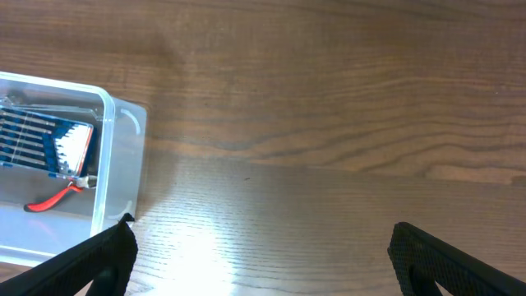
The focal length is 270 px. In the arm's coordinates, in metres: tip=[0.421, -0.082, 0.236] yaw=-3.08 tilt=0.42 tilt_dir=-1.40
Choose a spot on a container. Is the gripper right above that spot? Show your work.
Container: at (39, 234)
Spot straight below the gripper: (271, 172)
Offset right in the image ≈ -0.321 m
Offset up in the image ≈ -0.091 m
Image right, in the arm's axes = (cos(yaw), sin(yaw)) = (cos(-3.08), sin(-3.08)) = (-0.998, -0.062)
Image up, in the arm's axes = (-sin(yaw), cos(yaw)) = (0.062, -0.998)
Move = offset right × image right + offset up × image up = -0.321 × (-0.998, -0.062) + (-0.091) × (0.062, -0.998) = (0.315, 0.111) m
Goal = tip + move = (0.421, -0.082) + (0.315, 0.111) = (0.736, 0.029) m
Length of the move = √(0.315² + 0.111²) = 0.334 m
Lined up (within 0.02 m)? 0.334 ≥ 0.02, so no
